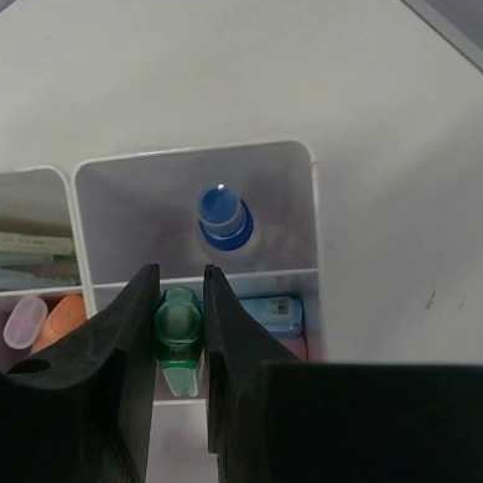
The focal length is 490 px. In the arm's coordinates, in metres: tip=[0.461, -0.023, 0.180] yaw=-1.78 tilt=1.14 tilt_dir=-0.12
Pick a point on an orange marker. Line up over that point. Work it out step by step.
Orange marker: pixel (63, 318)
Going straight down, the gripper lands at: (244, 313)
Offset right in the image ≈ -0.066 m
Offset up in the image ≈ -0.008 m
Image right, in the arm's axes = (cos(yaw), sin(yaw)) = (cos(-1.78), sin(-1.78)) = (-0.208, -0.978)
Image up, in the arm's axes = (-sin(yaw), cos(yaw)) = (0.978, -0.208)
Move = offset right · image right + offset up · image up = -0.066 · (-0.208, -0.978) + (-0.008) · (0.978, -0.208) = (0.006, 0.066) m
Target = tip + move = (0.461, -0.023) + (0.006, 0.066) = (0.467, 0.043) m
Distance to move = √(0.006² + 0.066²) = 0.066 m
Lined up before moving (within 0.02 m)? 0.066 ≥ 0.02, so no
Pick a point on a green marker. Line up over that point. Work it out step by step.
Green marker: pixel (178, 326)
Going straight down, the gripper lands at: (244, 313)
Offset right in the image ≈ 0.006 m, ignoring height (the point only appears left of the landing spot because of the viewpoint)
Offset up in the image ≈ -0.015 m
Image right, in the arm's axes = (cos(yaw), sin(yaw)) = (cos(-1.78), sin(-1.78)) = (-0.208, -0.978)
Image up, in the arm's axes = (-sin(yaw), cos(yaw)) = (0.978, -0.208)
Move = offset right · image right + offset up · image up = 0.006 · (-0.208, -0.978) + (-0.015) · (0.978, -0.208) = (-0.016, -0.003) m
Target = tip + move = (0.461, -0.023) + (-0.016, -0.003) = (0.445, -0.026) m
Distance to move = √((-0.016)² + (-0.003)²) = 0.016 m
Lined up before moving (within 0.02 m)? 0.016 < 0.02, so yes
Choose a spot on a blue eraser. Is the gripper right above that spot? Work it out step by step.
Blue eraser: pixel (271, 316)
Going straight down, the gripper lands at: (244, 313)
Offset right in the image ≈ 0.018 m
Offset up in the image ≈ -0.003 m
Image right, in the arm's axes = (cos(yaw), sin(yaw)) = (cos(-1.78), sin(-1.78)) = (-0.208, -0.978)
Image up, in the arm's axes = (-sin(yaw), cos(yaw)) = (0.978, -0.208)
Move = offset right · image right + offset up · image up = 0.018 · (-0.208, -0.978) + (-0.003) · (0.978, -0.208) = (-0.007, -0.017) m
Target = tip + move = (0.461, -0.023) + (-0.007, -0.017) = (0.454, -0.040) m
Distance to move = √((-0.007)² + (-0.017)²) = 0.018 m
Lined up (within 0.02 m)? 0.018 < 0.02, so yes
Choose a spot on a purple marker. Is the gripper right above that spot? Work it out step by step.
Purple marker: pixel (25, 322)
Going straight down, the gripper lands at: (244, 313)
Offset right in the image ≈ -0.083 m
Offset up in the image ≈ -0.010 m
Image right, in the arm's axes = (cos(yaw), sin(yaw)) = (cos(-1.78), sin(-1.78)) = (-0.208, -0.978)
Image up, in the arm's axes = (-sin(yaw), cos(yaw)) = (0.978, -0.208)
Move = offset right · image right + offset up · image up = -0.083 · (-0.208, -0.978) + (-0.010) · (0.978, -0.208) = (0.007, 0.083) m
Target = tip + move = (0.461, -0.023) + (0.007, 0.083) = (0.468, 0.060) m
Distance to move = √(0.007² + 0.083²) = 0.083 m
Lined up (within 0.02 m)? 0.083 ≥ 0.02, so no
